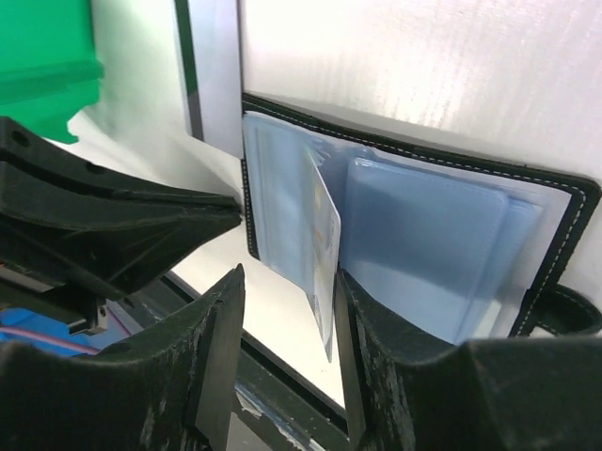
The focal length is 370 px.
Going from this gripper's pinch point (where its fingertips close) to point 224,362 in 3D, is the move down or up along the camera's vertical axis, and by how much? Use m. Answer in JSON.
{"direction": "down", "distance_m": 0.020}

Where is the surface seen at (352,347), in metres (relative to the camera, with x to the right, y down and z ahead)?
(0.013, 0.032, 0.098)

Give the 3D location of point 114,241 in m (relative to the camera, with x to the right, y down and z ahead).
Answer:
(-0.100, 0.008, 0.194)

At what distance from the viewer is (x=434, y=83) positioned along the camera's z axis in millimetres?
129

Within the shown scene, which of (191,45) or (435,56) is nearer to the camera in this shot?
(435,56)

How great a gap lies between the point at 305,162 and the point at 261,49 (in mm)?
56

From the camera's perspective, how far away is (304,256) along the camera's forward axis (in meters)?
0.197

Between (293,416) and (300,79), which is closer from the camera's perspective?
(300,79)

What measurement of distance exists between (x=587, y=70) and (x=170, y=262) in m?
0.208

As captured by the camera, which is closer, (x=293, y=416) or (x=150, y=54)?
(x=150, y=54)

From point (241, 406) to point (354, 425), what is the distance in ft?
1.055

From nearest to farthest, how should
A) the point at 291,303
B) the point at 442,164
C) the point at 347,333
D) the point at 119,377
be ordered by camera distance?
the point at 119,377 → the point at 347,333 → the point at 442,164 → the point at 291,303

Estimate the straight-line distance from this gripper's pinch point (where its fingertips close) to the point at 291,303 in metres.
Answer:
0.099

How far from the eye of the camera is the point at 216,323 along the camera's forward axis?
0.099 meters

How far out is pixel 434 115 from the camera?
133 mm

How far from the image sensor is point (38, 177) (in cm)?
16.0

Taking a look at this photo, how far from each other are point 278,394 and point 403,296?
7.85 inches

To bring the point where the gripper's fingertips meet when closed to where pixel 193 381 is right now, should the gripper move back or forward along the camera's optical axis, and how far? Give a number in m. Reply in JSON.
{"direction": "back", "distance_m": 0.069}

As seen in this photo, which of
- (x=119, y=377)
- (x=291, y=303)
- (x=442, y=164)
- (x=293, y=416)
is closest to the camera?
(x=119, y=377)

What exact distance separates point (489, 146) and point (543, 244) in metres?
0.038

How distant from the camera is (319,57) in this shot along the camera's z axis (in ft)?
0.498

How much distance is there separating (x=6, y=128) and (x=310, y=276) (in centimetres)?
15.1

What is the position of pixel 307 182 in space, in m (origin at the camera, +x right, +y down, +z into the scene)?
(0.002, -0.021, 0.172)

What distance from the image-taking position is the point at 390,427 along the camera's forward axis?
6.4 cm

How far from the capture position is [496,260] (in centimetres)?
13.4

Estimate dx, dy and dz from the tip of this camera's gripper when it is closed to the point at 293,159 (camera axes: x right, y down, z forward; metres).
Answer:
(0.002, -0.051, 0.023)

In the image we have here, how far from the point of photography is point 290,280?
21.9 centimetres
